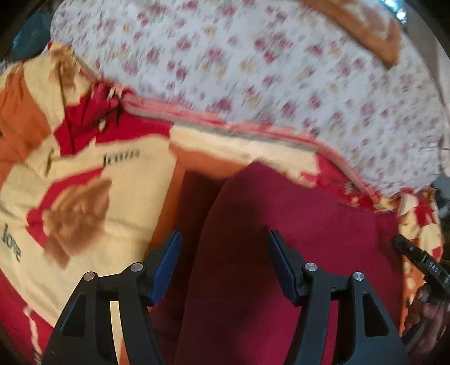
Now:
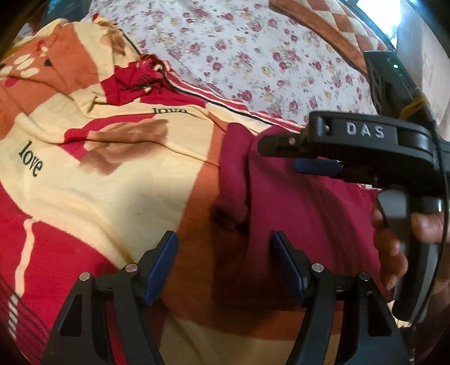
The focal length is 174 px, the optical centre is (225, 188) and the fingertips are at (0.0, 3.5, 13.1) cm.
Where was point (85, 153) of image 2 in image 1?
[45, 239]
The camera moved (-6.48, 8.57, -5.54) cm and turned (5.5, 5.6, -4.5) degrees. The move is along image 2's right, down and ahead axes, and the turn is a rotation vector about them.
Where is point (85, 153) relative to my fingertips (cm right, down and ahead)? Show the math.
Same point in image 1: (45, 239)
Lens distortion: too large to triangulate
Estimated depth: about 13.5 cm
Right of the camera: about -14.7 cm
Down from the camera: about -3.7 cm
From the fingertips = (right, down, depth) - fingertips = (-14.7, -3.7, 13.5) - (0.0, 3.5, 13.1) = (-14.7, -7.2, 0.4) cm
Between the fingers? no
